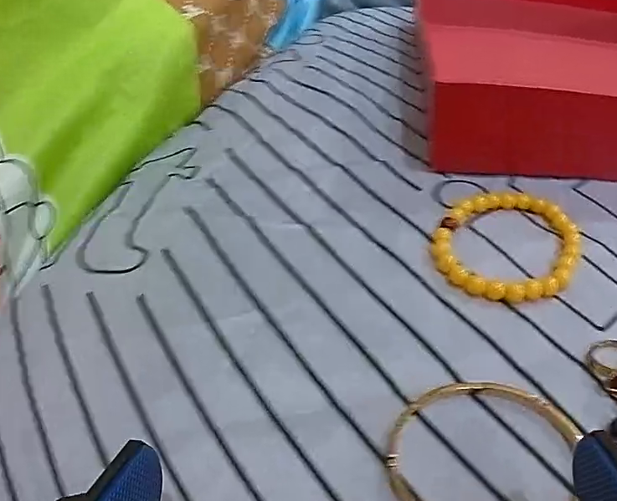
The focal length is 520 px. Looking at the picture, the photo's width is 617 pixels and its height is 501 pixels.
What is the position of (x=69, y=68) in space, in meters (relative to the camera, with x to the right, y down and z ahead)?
(-0.134, -0.102, 0.251)

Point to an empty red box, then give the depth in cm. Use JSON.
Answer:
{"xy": [598, 105], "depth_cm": 19.8}

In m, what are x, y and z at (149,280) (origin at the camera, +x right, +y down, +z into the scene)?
(-0.065, 0.012, 0.204)

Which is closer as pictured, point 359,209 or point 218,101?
point 359,209

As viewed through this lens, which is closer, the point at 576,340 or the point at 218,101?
the point at 576,340

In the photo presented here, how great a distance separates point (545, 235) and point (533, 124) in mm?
53

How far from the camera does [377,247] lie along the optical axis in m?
0.207

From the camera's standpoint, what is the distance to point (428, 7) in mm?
393

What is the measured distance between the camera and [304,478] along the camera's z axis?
0.139 m

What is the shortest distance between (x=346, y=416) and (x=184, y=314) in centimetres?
7.4

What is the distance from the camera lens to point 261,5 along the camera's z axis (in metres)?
0.366

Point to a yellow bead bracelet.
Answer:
(502, 259)

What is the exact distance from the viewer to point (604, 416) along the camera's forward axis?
0.140m

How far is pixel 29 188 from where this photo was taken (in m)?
0.231

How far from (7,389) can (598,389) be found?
0.706ft

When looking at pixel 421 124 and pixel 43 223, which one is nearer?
pixel 43 223

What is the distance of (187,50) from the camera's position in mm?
297

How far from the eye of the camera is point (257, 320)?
0.603 feet

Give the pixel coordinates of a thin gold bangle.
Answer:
(485, 477)

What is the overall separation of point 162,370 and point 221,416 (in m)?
0.030
